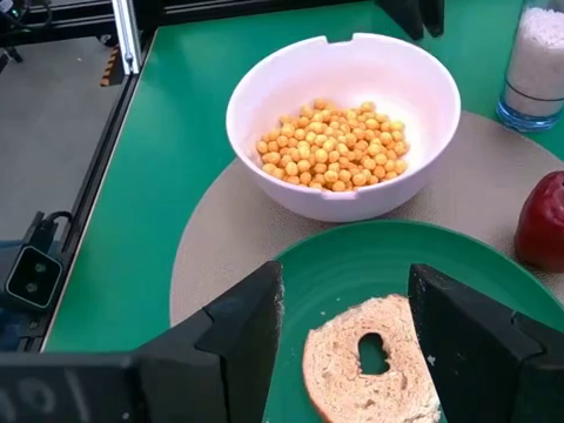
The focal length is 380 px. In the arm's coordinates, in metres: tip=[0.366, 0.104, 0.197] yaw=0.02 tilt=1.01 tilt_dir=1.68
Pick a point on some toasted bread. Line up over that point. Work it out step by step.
Toasted bread: pixel (373, 360)
Going straight down, the gripper lands at: (368, 400)
Error right in the image ≈ 0.005 m
Error up in the image ≈ 0.027 m
Image right, in the arm's axes = (cos(yaw), sin(yaw)) = (cos(0.02), sin(0.02)) = (1.000, 0.020)
Image up, in the arm's axes = (-sin(yaw), cos(yaw)) = (-0.020, 1.000)
Move = error right × image right + error up × image up = 0.005 × (1.000, 0.020) + 0.027 × (-0.020, 1.000) = (0.004, 0.027) m
Target = tip + move = (0.366, 0.104) + (0.004, 0.027) = (0.370, 0.131) m
Length of the move = √(0.004² + 0.027²) = 0.027 m
Lined up to begin with (within 0.02 m)? 0.027 ≥ 0.02, so no
